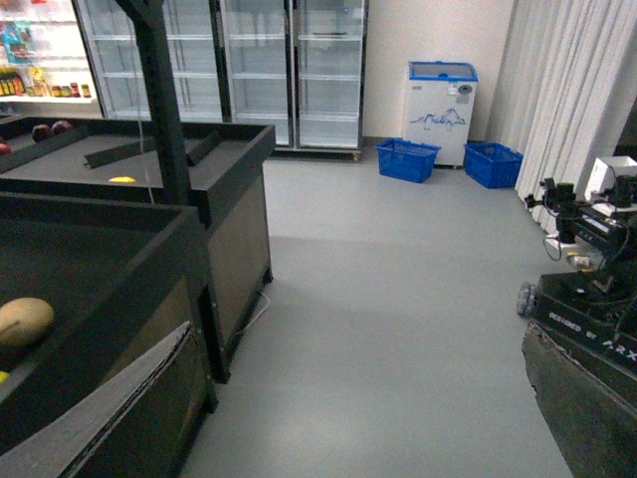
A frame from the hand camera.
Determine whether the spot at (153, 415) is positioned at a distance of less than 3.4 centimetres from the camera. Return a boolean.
false

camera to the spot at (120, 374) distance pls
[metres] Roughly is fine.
0.08

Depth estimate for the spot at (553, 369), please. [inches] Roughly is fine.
3

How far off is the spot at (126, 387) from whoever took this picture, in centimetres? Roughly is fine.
7

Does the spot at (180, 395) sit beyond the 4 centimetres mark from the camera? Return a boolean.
true

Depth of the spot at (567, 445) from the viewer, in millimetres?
84

